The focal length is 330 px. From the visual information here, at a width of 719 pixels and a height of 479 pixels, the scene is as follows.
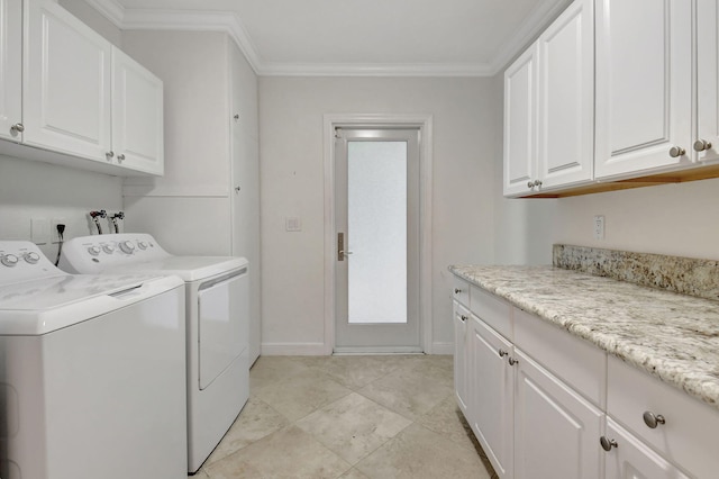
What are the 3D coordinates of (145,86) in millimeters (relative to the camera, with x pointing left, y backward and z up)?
(1284, -1990, 920)

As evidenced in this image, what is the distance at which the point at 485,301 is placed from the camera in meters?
1.53

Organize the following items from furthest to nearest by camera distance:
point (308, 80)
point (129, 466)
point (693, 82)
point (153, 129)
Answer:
1. point (308, 80)
2. point (153, 129)
3. point (129, 466)
4. point (693, 82)

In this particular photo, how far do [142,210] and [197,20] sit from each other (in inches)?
52.6

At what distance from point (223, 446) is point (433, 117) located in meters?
2.83

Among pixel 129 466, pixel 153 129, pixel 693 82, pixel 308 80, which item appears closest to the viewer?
pixel 693 82

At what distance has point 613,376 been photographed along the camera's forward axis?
0.77 metres

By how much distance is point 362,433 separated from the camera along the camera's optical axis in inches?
74.1

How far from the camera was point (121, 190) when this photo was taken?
2.26 metres

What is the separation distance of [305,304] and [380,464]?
61.1 inches

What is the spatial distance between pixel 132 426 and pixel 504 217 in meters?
2.69

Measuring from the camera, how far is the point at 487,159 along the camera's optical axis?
296 cm

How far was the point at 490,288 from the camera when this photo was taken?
1.40m

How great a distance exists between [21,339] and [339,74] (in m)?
2.75

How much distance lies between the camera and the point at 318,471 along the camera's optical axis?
1.60m

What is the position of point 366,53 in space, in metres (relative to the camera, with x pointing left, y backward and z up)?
(-0.06, -2.71, 1.52)

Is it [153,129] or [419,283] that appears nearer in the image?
[153,129]

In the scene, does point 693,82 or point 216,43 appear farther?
point 216,43

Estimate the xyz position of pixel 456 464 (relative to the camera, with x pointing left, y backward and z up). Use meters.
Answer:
(-0.48, -1.63, -1.11)

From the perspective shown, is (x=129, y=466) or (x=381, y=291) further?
(x=381, y=291)

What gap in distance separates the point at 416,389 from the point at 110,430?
6.02ft

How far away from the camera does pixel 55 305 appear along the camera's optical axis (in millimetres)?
923

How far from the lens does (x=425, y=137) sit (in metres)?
2.94
